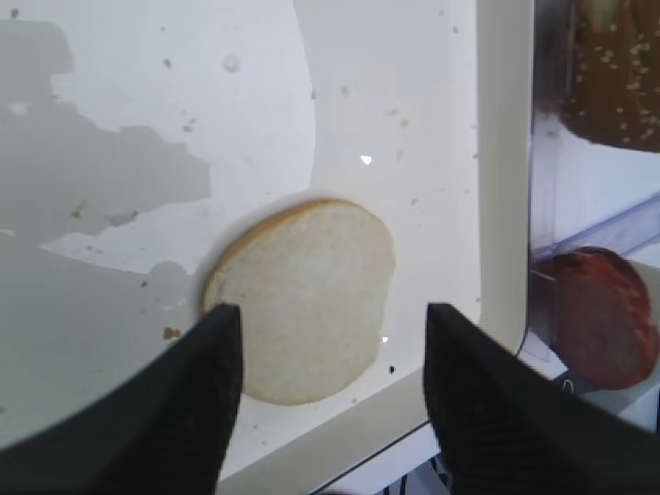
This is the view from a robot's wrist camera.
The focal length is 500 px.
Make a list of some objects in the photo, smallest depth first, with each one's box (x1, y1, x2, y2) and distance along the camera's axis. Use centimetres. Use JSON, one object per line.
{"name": "white tray", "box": [0, 0, 484, 478], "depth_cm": 16.8}
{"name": "bread slice", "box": [202, 199, 395, 405], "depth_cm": 20.5}

